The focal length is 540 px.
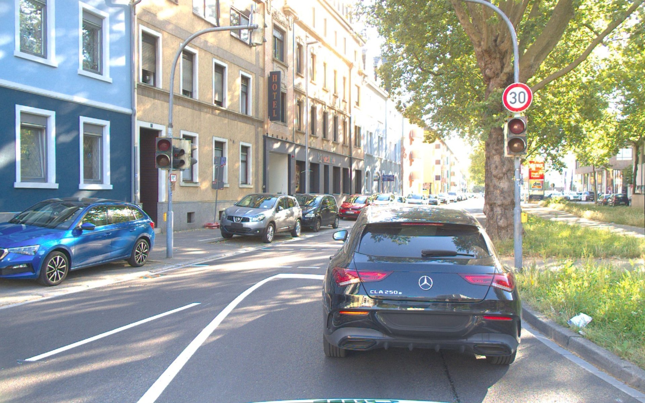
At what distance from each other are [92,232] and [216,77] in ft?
48.2

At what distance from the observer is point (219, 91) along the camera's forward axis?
24.8 m

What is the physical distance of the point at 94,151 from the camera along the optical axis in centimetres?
1780

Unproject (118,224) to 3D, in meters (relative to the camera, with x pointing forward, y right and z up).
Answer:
(11.89, -4.58, -0.54)

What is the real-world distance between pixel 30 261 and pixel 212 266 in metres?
3.95

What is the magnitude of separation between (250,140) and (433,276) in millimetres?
23825

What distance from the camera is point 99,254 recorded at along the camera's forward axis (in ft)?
36.9

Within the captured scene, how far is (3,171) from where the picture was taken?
550 inches

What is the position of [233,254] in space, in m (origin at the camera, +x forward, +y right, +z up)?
(15.56, -2.71, -1.54)

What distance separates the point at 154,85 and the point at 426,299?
60.6ft

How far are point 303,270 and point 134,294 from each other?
362 cm

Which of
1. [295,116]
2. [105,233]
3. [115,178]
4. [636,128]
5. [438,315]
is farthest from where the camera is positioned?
[636,128]

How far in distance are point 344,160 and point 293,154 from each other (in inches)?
444

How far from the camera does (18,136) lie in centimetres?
1438

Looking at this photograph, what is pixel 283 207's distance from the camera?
1936 cm

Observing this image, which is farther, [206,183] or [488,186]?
[206,183]

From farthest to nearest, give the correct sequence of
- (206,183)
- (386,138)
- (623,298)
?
(386,138)
(206,183)
(623,298)

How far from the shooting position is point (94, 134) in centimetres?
1726

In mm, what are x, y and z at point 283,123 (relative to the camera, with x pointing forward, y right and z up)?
(31035, -2563, 4059)

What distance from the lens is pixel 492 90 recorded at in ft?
52.2

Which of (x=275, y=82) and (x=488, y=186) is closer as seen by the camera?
(x=488, y=186)

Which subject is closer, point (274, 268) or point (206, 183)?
point (274, 268)

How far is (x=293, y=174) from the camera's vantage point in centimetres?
3229
